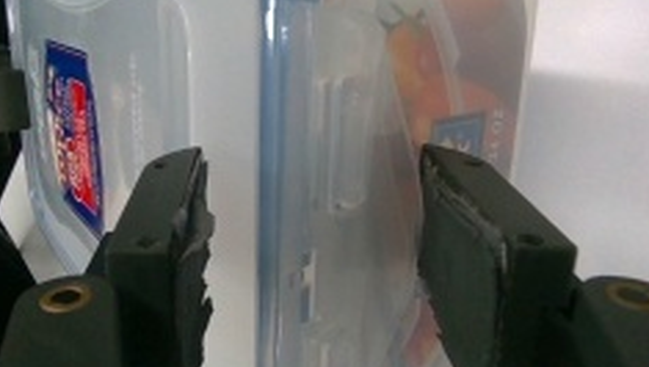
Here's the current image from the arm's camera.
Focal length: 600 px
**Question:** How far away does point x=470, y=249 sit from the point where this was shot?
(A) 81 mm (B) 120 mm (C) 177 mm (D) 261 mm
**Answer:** (A)

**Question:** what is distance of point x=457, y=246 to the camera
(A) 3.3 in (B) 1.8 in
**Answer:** (A)

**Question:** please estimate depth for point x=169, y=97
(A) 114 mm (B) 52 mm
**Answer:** (A)

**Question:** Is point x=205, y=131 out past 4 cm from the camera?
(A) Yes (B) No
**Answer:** (A)

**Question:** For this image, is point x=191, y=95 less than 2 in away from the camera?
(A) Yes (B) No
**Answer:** (B)

